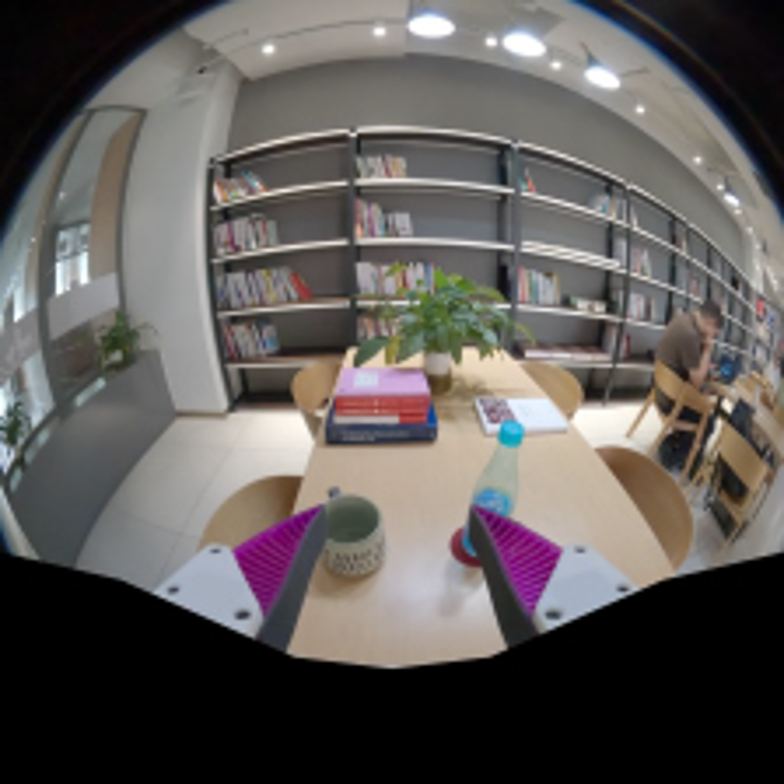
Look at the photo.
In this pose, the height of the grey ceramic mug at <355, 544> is 8.9 cm.
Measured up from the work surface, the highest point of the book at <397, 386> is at 12.1 cm.
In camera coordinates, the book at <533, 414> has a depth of 77.1 cm.
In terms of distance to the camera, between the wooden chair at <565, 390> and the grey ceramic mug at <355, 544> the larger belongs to the wooden chair.
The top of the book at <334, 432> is 5.1 cm above the work surface.
